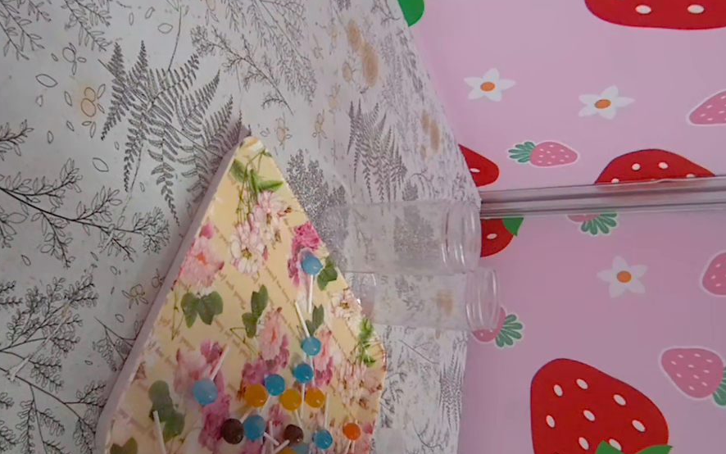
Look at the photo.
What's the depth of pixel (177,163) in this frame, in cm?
30.2
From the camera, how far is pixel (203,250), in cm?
31.6
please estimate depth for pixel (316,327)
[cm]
43.7
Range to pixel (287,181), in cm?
41.1
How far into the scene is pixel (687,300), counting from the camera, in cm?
85.9
